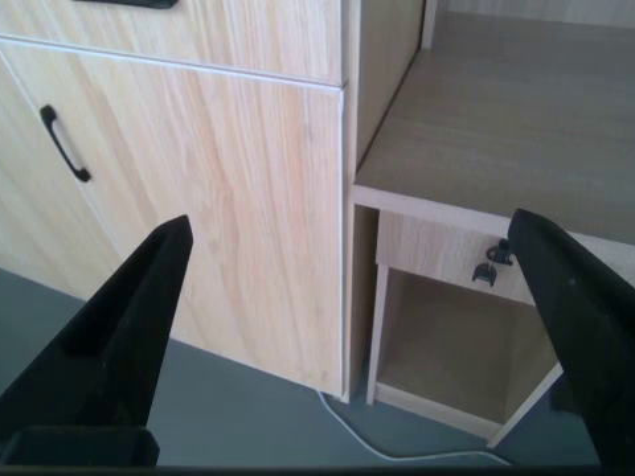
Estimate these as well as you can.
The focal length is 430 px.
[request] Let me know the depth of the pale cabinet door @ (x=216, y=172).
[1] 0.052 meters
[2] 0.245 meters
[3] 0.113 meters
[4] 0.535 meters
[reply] 4
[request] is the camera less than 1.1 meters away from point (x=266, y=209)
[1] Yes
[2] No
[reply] 1
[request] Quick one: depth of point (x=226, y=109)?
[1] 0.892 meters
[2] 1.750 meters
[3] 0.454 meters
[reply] 3
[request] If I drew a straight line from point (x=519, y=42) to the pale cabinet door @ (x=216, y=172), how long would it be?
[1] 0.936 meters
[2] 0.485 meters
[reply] 2
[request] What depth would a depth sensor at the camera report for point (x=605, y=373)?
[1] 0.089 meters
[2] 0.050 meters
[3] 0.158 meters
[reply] 1
